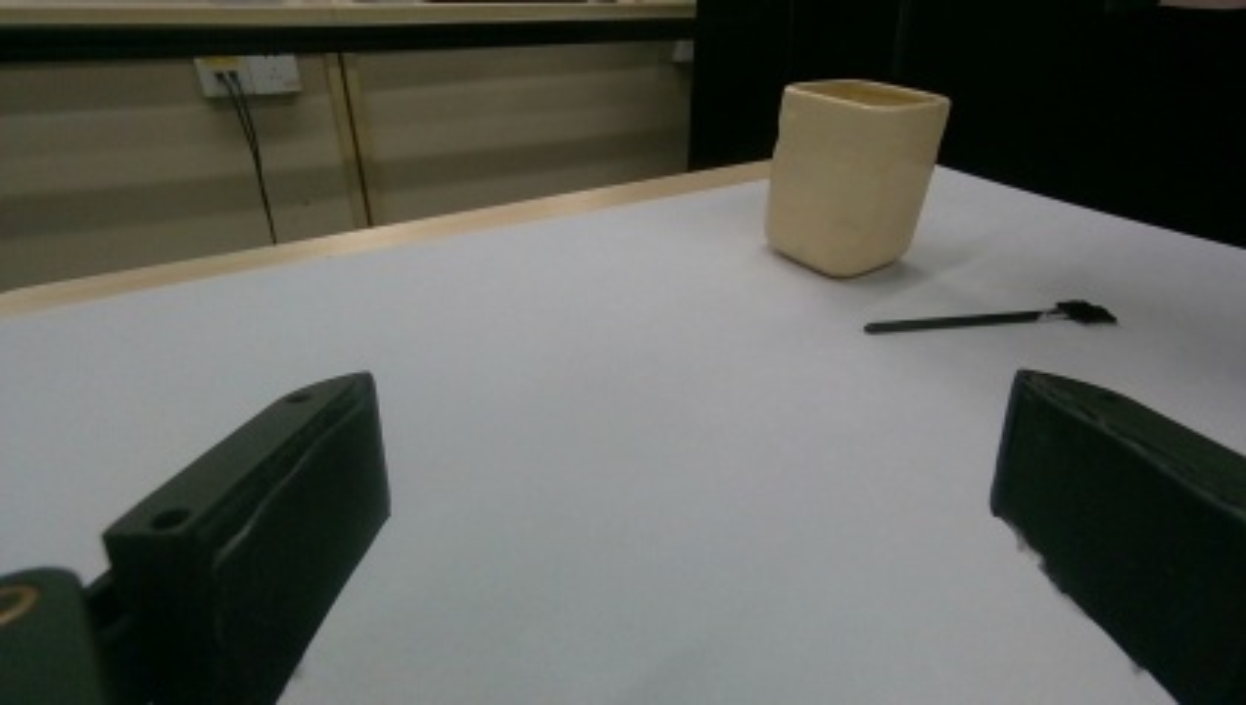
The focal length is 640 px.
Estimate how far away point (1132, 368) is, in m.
0.339
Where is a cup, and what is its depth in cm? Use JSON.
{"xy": [856, 177], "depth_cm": 37.9}
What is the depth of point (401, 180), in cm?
149.9
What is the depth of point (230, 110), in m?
1.223
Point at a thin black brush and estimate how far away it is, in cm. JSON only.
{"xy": [988, 318], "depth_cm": 37.4}
